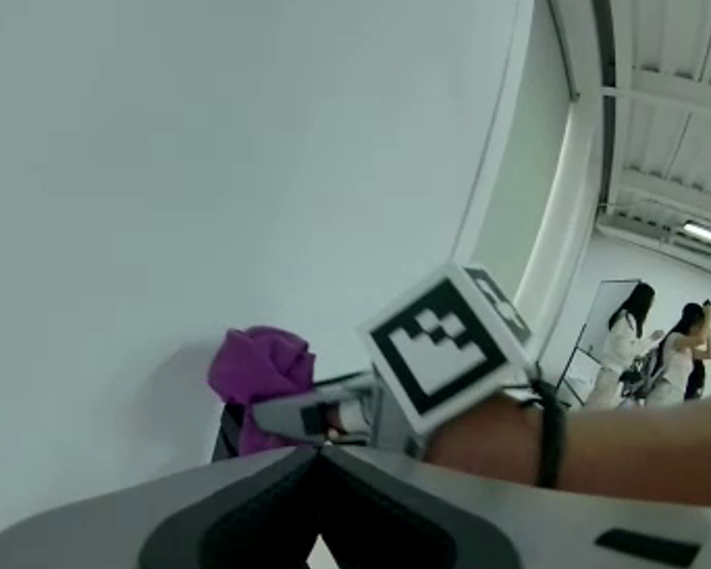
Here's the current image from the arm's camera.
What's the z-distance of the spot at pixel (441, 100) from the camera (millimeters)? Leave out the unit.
425

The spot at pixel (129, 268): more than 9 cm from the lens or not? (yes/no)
Yes.

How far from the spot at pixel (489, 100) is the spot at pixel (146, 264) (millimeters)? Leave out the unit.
614

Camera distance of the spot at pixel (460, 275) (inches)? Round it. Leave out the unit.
7

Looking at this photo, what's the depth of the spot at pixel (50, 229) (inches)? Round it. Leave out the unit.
6

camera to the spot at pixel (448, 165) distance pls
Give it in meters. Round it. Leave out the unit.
0.49

